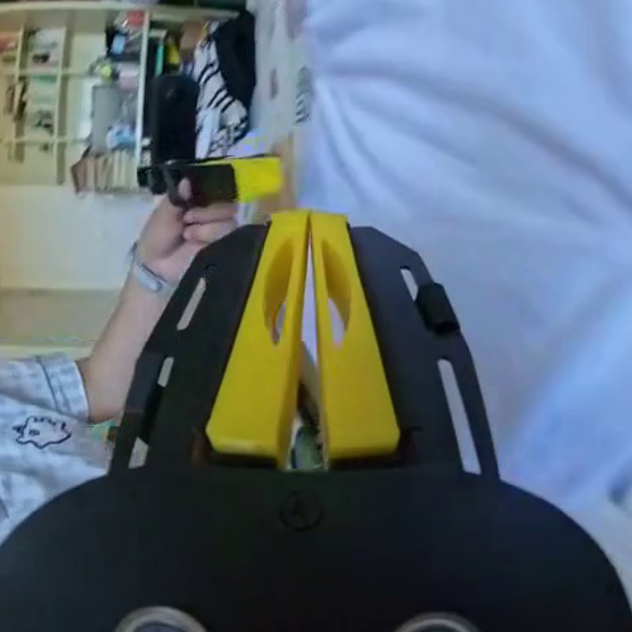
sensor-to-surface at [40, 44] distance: 1.62 metres
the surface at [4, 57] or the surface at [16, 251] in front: The surface at [4, 57]
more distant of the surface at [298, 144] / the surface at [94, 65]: The surface at [94, 65]
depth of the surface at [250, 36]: 0.57 metres
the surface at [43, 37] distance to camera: 1.60 metres
